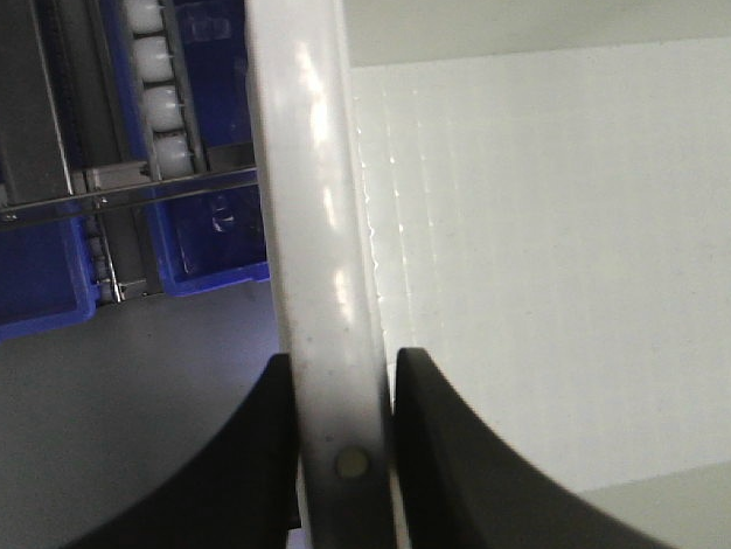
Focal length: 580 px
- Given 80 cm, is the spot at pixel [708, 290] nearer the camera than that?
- yes
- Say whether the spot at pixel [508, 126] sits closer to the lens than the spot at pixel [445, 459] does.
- no
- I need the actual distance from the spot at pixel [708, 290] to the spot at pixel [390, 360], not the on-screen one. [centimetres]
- 20 cm
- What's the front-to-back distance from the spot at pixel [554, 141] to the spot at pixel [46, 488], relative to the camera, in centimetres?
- 74 cm
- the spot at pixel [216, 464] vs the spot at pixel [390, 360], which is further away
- the spot at pixel [390, 360]
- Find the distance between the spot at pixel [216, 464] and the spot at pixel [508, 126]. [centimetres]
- 29 cm
